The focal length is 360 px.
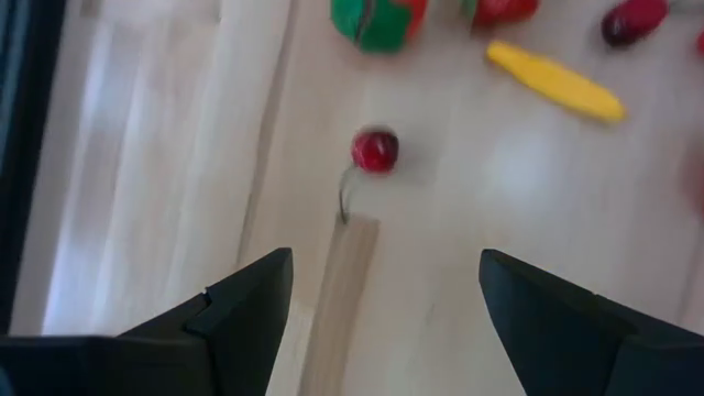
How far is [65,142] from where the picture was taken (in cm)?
20.9

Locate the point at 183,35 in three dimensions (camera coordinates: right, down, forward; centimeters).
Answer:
(-9.5, -9.2, 19.6)

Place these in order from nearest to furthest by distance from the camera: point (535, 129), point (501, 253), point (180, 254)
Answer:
point (501, 253)
point (535, 129)
point (180, 254)

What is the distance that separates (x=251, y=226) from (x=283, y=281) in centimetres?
10.5

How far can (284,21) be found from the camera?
187 mm

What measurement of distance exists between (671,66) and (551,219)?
0.09m

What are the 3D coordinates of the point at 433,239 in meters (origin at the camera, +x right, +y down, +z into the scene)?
(0.039, 0.018, 0.177)

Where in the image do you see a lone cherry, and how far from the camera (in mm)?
(375,150), 162 mm

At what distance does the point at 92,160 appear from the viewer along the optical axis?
0.676 feet

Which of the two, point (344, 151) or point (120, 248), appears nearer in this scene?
point (344, 151)

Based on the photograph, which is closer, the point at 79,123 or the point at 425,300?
the point at 425,300

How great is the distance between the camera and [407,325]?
0.18m

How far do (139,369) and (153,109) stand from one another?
0.20m

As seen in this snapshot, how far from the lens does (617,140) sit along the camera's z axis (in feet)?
0.54

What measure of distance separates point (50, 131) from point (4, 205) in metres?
0.05

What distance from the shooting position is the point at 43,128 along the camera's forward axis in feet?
0.69

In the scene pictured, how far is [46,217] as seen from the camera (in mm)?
211

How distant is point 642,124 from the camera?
16.2cm
